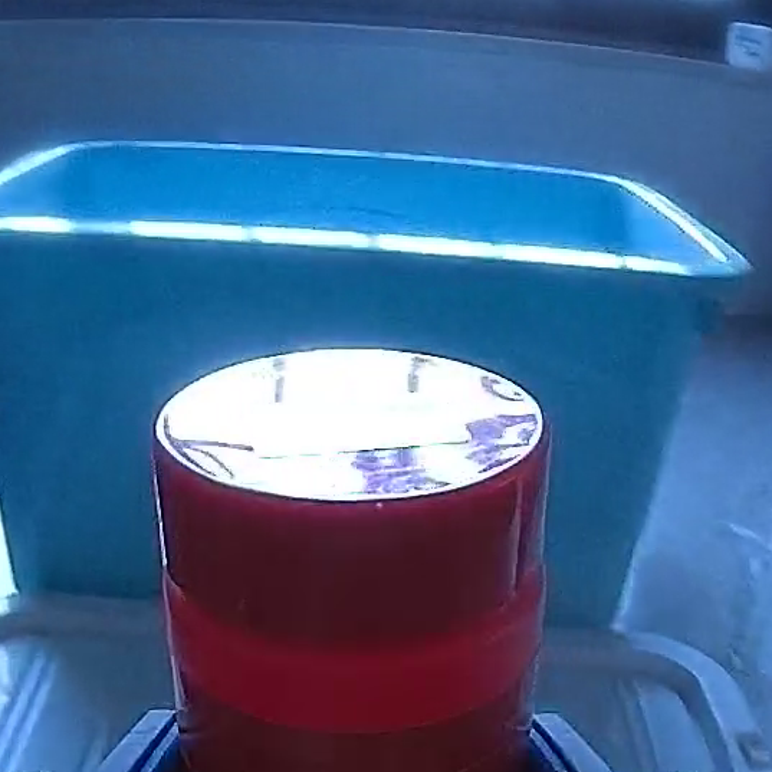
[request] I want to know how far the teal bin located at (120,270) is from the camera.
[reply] The depth is 36.8cm.
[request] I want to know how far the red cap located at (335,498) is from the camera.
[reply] The depth is 9.8cm.
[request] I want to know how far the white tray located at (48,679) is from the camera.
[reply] The depth is 39.1cm.
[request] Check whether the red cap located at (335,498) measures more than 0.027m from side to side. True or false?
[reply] True
